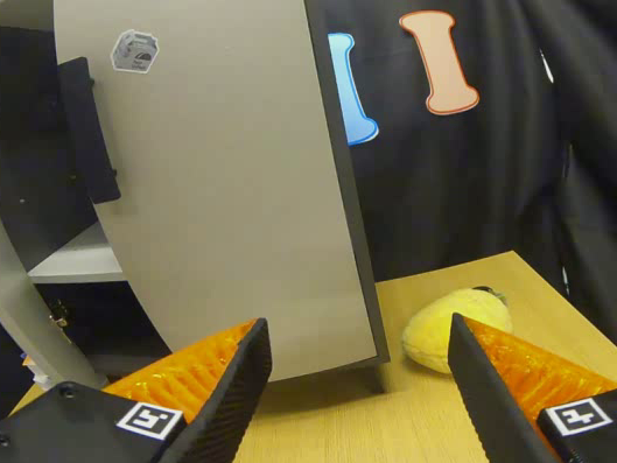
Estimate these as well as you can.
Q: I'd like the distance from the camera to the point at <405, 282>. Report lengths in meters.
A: 0.957 m
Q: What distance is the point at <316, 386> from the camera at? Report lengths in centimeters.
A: 61.9 cm
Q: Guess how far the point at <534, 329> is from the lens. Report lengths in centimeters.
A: 62.1 cm
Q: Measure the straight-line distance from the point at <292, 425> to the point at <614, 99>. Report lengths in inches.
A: 38.6 in
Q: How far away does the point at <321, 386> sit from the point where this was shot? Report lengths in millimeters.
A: 616 mm
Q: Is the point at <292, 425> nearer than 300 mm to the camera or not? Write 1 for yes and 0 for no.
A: 0
